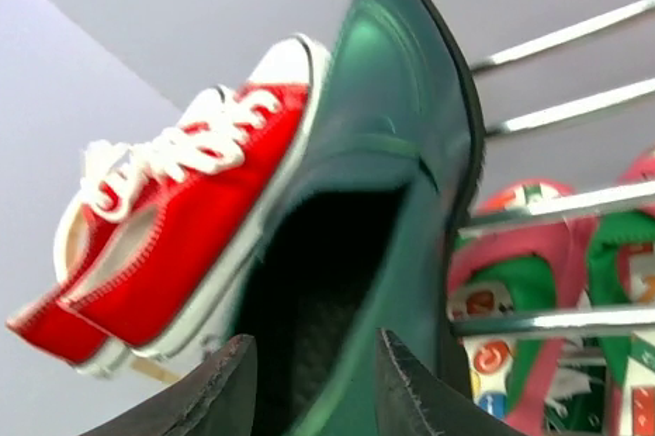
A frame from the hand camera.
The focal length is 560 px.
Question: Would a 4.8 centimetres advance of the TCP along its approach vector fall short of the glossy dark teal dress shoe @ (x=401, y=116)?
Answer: yes

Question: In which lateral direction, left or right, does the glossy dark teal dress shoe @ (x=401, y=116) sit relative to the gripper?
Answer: right

